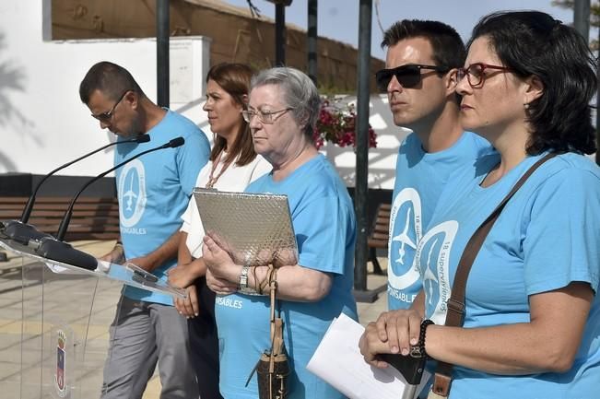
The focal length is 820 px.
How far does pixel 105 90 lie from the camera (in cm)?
354

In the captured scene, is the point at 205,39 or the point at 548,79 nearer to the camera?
the point at 548,79

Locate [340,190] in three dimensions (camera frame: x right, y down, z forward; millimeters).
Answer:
(127, -29, 2566)

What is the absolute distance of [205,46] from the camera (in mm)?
10680

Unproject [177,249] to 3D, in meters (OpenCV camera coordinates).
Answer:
(-0.51, 0.21, 3.43)

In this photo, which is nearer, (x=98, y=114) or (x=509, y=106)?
(x=509, y=106)

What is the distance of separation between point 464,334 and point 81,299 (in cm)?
111

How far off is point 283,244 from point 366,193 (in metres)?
5.04

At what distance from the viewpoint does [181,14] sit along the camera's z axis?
15.3 meters

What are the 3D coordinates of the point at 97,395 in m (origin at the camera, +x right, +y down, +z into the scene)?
(-0.58, 0.56, 2.34)

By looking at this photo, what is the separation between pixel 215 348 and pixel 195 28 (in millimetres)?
12897

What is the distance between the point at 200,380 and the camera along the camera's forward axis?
335cm

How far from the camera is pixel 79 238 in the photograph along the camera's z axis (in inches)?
346

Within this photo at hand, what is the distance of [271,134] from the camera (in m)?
2.62

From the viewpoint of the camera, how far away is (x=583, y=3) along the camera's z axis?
231 inches

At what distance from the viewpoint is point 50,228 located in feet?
29.3

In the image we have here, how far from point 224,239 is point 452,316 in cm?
91

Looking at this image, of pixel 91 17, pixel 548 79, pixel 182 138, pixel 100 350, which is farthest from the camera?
pixel 91 17

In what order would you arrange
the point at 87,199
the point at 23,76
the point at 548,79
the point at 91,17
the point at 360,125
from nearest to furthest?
the point at 548,79
the point at 360,125
the point at 87,199
the point at 23,76
the point at 91,17

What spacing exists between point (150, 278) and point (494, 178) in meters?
1.11

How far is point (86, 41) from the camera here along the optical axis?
1139cm

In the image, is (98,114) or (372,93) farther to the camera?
(372,93)

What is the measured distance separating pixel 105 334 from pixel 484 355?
49.6 inches
